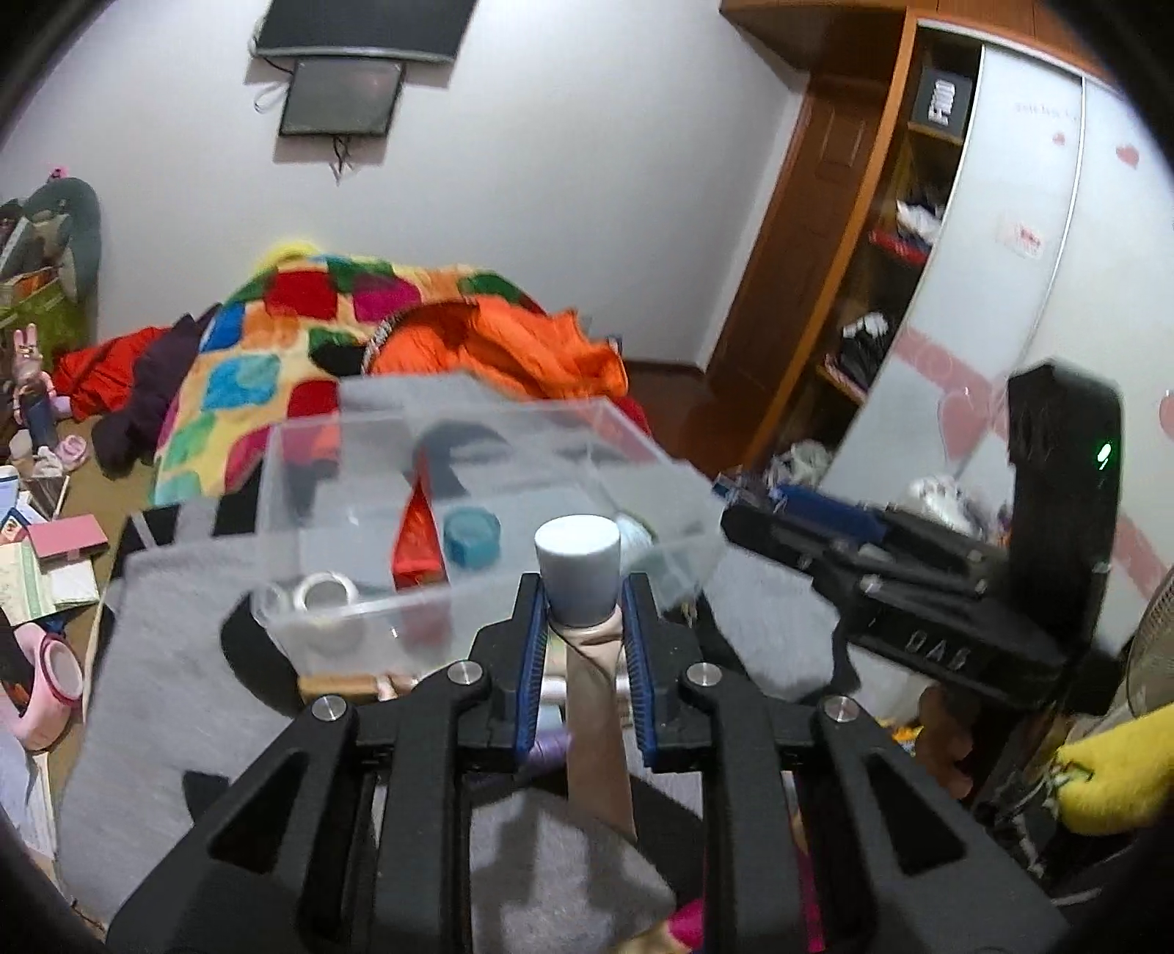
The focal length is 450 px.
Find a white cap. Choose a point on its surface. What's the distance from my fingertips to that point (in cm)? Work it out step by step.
Where the fingertips would meet: pixel (586, 591), depth ~ 13.1 cm
White cap: pixel (577, 548), depth ~ 10.7 cm
Ahead = object depth - fingertip depth = 10.7 - 13.1 = -2.4 cm
Right of the fingertips ~ -0.2 cm
Down from the fingertips ~ -1.7 cm
Straight-line distance = sqrt(ahead**2 + right**2 + down**2) = sqrt((-2.4)**2 + (-0.2)**2 + (-1.7)**2) = 2.9 cm
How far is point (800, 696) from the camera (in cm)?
24.6
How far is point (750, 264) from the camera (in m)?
2.174
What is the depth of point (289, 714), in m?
0.164
